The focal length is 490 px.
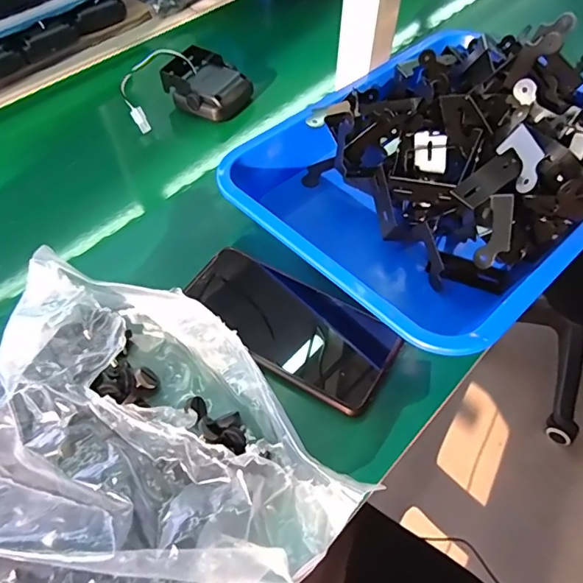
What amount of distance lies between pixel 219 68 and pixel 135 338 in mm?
331

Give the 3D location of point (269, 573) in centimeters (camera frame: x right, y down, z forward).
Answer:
(-1.0, 13.2, 23.1)

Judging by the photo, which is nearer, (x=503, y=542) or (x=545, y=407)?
(x=503, y=542)

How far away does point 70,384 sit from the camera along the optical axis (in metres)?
0.254

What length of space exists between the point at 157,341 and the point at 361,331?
0.517 ft

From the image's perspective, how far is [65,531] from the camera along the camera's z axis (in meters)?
0.218

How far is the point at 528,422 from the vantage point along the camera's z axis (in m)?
1.109

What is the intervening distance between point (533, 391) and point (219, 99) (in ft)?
3.217

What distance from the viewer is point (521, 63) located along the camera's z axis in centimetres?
41.4

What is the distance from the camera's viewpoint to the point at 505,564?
945mm

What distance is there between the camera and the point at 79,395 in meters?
0.249

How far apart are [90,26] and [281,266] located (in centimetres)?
40.8

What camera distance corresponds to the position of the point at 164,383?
34.9 cm

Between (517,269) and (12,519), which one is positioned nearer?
(12,519)

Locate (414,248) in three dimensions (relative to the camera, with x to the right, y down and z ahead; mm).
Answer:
(103, -36, 410)

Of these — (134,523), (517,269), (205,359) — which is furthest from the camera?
(517,269)

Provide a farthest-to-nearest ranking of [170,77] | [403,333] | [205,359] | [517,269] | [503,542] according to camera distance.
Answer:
1. [503,542]
2. [170,77]
3. [517,269]
4. [205,359]
5. [403,333]

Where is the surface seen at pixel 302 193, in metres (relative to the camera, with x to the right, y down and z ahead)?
(0.010, -0.092, 0.464)

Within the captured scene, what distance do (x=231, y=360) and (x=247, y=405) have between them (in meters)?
0.034

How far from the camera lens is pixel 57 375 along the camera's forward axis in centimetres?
25.6

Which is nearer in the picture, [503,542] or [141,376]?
[141,376]

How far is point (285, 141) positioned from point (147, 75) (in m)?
0.216

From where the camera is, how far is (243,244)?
43.9cm
